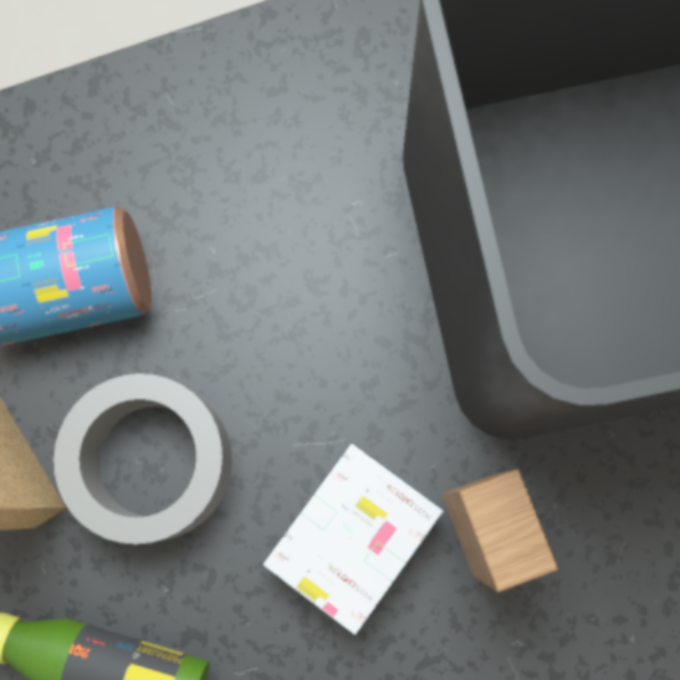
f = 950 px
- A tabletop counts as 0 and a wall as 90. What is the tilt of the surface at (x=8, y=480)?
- 90 degrees.
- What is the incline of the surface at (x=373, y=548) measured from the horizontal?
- 0 degrees.
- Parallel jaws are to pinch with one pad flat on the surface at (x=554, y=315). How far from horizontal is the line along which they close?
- 90 degrees.
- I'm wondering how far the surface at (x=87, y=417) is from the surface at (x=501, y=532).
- 0.273 metres.
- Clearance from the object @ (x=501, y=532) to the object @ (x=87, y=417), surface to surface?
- 0.145 metres.
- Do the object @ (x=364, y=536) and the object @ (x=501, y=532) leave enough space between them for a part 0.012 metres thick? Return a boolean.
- False
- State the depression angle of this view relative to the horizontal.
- 80 degrees.
